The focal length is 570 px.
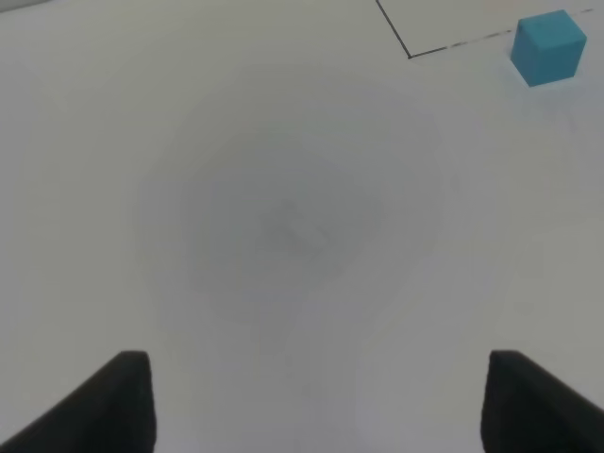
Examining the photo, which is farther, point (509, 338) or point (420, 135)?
point (420, 135)

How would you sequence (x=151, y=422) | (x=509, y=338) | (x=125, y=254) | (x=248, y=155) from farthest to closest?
(x=248, y=155) → (x=125, y=254) → (x=509, y=338) → (x=151, y=422)

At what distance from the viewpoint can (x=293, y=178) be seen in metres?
0.408

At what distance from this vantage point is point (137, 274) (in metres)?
0.369

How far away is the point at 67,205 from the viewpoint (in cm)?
40.8

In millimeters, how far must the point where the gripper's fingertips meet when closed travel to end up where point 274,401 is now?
199

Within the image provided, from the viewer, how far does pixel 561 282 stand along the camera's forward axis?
34.3cm

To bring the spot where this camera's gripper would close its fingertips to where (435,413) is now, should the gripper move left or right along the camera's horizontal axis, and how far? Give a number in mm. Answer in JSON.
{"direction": "right", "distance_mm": 64}

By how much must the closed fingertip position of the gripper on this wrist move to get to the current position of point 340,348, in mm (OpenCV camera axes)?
(15, 38, 203)

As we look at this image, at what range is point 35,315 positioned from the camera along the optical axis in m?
0.355

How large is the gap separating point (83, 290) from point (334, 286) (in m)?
0.159

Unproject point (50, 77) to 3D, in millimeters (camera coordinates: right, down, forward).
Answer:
(-219, -130, 494)

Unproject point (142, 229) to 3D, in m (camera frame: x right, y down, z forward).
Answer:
(-0.112, 0.000, 0.390)

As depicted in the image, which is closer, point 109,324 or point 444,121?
point 109,324

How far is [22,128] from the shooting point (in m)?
0.459

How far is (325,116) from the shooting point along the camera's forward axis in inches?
17.45

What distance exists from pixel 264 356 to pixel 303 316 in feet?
0.108

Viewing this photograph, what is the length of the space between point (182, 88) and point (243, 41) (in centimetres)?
7.4

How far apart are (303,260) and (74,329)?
14.4 cm

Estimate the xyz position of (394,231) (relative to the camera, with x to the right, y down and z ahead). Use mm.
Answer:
(57, 1, 373)

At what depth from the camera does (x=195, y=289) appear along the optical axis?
358 mm

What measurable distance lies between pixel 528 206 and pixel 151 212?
254mm

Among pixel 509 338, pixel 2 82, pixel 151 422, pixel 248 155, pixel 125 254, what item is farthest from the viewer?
pixel 2 82

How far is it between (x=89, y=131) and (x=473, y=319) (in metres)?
0.320

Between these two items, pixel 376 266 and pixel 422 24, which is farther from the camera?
pixel 422 24

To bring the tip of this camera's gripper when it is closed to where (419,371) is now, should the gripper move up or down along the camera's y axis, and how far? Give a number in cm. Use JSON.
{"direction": "down", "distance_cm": 4.7}

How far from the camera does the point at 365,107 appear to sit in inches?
17.57
